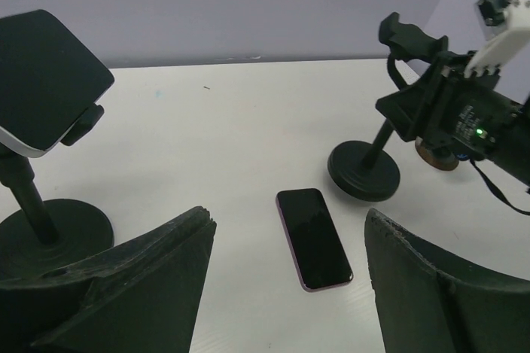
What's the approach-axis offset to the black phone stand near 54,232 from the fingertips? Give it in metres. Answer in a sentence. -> The along-axis distance from the fingertips to the black phone stand near 54,232 works out to 0.078 m.
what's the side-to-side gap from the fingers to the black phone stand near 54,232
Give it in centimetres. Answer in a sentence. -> The lateral offset of the black phone stand near 54,232 from the gripper fingertips is 24.3 cm to the left.
